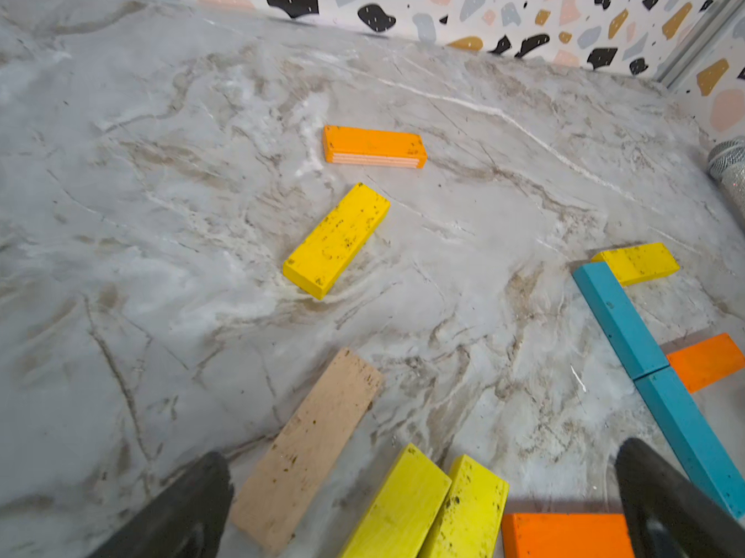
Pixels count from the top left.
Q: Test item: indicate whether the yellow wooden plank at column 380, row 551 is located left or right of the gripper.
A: Left
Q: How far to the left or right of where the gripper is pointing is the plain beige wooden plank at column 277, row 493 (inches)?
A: Left 2.3 in
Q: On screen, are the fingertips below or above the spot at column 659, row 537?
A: Above
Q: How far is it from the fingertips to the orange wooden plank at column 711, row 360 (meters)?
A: Approximately 0.318 m
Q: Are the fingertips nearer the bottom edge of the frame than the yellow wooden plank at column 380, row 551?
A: No
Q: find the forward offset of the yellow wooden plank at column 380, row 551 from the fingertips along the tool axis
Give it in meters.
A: Approximately 0.031 m
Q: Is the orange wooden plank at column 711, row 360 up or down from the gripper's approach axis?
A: Down
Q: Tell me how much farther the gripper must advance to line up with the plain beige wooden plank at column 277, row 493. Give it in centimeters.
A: Approximately 4.2 cm
